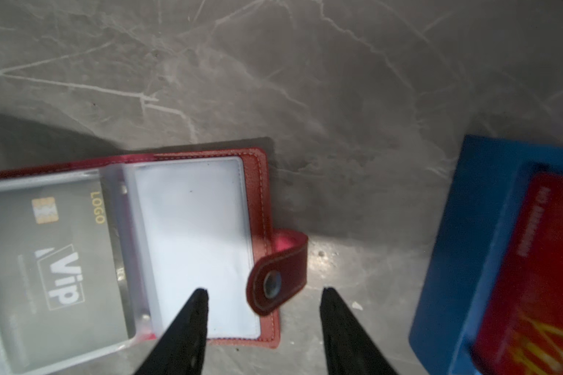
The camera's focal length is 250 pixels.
Looking at the image, how far left or right of the fingertips is the dark VIP card located at <47, 263>?

Left 0.097 m.

Forward gap along the gripper's pointing direction between gripper tips and the open card holder located at <191, 244>?

About 0.037 m.

how much left or right till im lined up with the open card holder located at <191, 244>

Left 0.036 m.

depth from camera for the dark VIP card located at <47, 263>

About 0.112 m.

